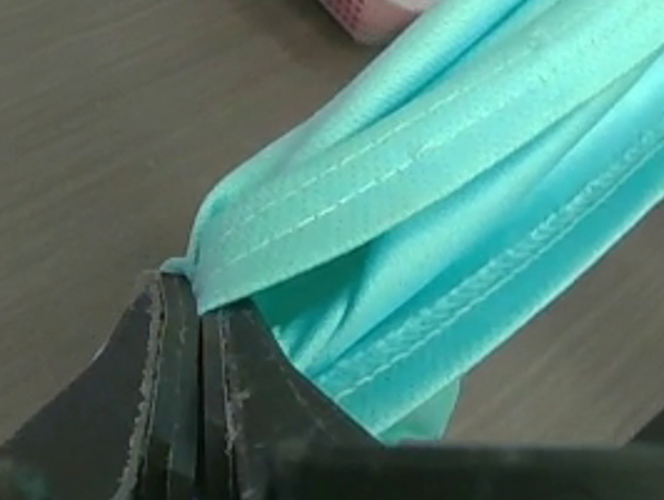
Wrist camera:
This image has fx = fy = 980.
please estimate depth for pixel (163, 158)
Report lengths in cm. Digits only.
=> 74.8
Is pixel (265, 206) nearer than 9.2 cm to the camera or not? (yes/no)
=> No
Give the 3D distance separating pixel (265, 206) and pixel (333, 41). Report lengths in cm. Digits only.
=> 74.9
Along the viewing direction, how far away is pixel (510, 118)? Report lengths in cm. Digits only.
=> 14.4
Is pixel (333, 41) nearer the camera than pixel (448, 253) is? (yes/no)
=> No
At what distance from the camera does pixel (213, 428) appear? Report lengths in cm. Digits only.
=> 8.6
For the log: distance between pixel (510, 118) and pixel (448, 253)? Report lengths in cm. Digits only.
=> 2.2
